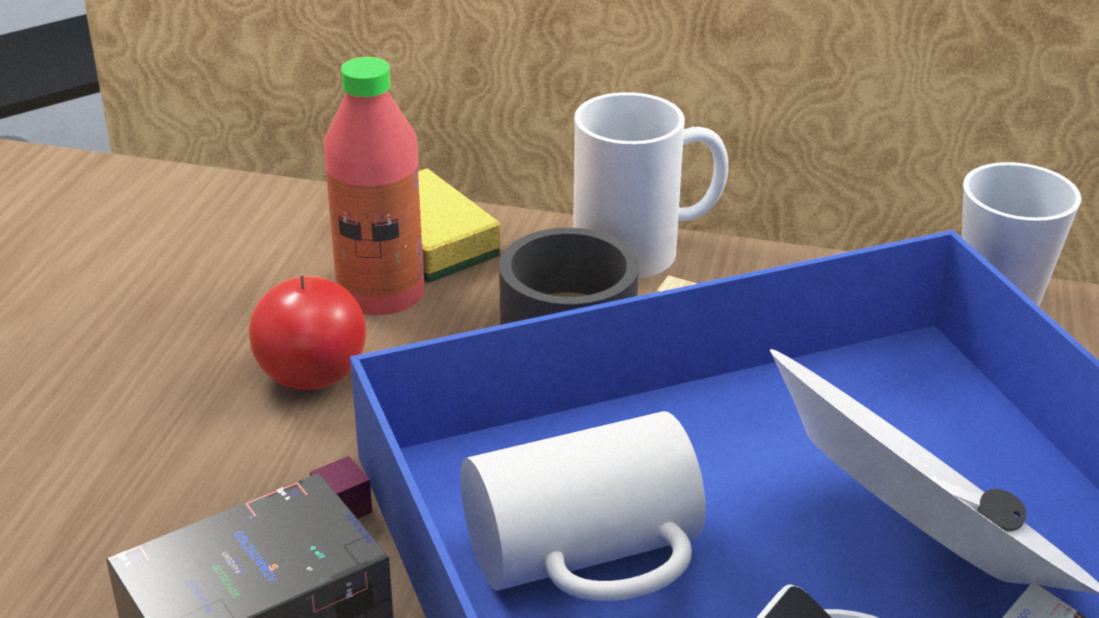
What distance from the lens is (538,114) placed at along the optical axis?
142.3 centimetres

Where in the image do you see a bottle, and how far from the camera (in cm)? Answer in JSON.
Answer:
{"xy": [374, 194], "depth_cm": 99.0}

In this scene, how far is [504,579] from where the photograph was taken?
796 millimetres

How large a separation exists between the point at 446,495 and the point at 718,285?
21.1cm

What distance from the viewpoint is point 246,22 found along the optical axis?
1444mm

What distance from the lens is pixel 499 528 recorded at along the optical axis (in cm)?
78.4

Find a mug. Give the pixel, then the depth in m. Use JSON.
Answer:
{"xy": [586, 506], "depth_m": 0.797}

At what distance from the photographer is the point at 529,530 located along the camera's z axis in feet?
2.587

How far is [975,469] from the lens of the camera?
91.1 centimetres

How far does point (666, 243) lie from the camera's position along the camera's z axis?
107.9 cm

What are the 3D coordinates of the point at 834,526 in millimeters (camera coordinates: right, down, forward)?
(161, 123, 870)

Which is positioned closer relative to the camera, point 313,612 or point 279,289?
point 313,612

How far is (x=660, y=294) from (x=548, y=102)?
51.8cm

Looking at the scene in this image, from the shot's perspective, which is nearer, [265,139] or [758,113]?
[758,113]

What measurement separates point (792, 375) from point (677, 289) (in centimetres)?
19.4

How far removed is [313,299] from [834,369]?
334 mm

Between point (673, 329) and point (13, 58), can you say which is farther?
point (13, 58)

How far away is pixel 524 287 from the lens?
987 mm

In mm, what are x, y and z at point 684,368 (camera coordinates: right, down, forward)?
(85, 37, 972)
